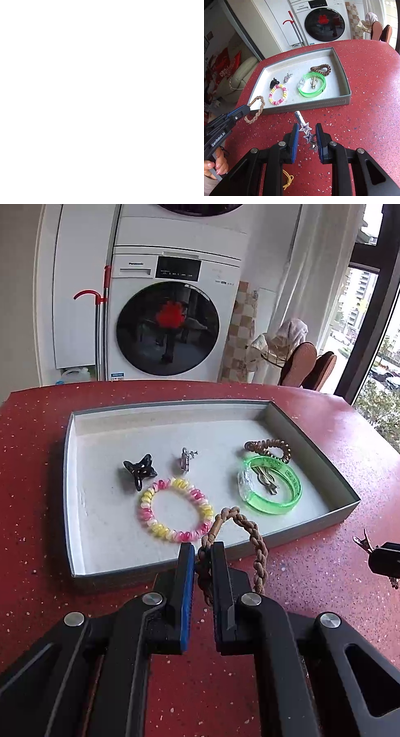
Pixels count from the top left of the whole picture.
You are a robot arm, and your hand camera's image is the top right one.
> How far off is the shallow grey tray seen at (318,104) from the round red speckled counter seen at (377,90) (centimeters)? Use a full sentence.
The distance from the round red speckled counter seen at (377,90) to the shallow grey tray seen at (318,104) is 15.7 centimeters.
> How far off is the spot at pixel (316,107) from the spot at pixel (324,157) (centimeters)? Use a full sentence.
The distance from the spot at pixel (324,157) to the spot at pixel (316,107) is 15.0 centimeters.
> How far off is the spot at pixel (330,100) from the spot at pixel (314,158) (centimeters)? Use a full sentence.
The distance from the spot at pixel (314,158) to the spot at pixel (330,100) is 12.0 centimeters.
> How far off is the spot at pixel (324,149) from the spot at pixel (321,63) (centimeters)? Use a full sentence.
The distance from the spot at pixel (321,63) to the spot at pixel (324,149) is 28.2 centimeters.
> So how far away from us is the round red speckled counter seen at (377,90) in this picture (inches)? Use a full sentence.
The distance from the camera to the round red speckled counter seen at (377,90) is 6.9 inches.
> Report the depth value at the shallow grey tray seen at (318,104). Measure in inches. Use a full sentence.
In camera coordinates, the shallow grey tray seen at (318,104) has a depth of 7.5 inches.
